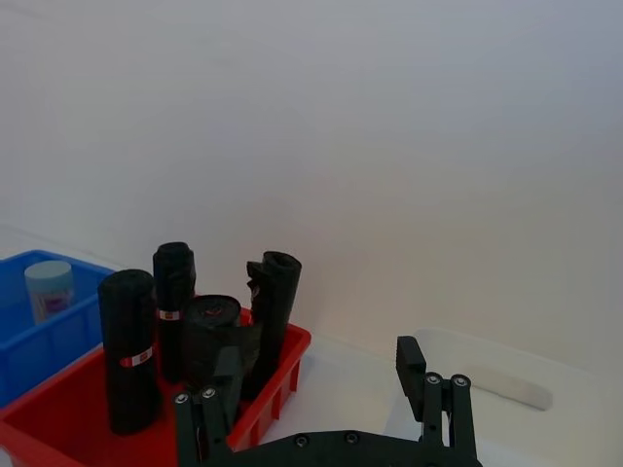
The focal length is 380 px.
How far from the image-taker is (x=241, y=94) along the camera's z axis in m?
0.496

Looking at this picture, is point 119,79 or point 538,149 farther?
point 119,79

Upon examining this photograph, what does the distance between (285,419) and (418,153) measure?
12.82 inches

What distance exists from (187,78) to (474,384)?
515 millimetres

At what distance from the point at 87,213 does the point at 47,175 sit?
10.8 cm

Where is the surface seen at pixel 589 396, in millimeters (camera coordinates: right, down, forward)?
(254, 148, 346)

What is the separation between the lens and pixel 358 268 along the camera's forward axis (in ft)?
1.639

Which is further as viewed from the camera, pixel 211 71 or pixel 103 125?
pixel 103 125

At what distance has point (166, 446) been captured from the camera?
0.361 metres

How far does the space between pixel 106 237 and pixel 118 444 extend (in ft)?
1.372

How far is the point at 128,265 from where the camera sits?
0.675m

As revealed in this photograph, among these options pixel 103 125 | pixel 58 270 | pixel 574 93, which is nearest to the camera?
pixel 574 93

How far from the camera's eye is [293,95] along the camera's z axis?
467 mm

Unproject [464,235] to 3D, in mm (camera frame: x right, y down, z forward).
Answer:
(175, 2, 431)

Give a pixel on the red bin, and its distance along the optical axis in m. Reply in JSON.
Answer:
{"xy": [274, 390], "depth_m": 0.352}

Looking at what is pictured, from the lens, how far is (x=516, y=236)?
40.9 centimetres

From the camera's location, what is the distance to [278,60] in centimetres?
46.1

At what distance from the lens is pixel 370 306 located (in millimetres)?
510

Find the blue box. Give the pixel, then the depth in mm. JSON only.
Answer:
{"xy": [39, 341], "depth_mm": 398}
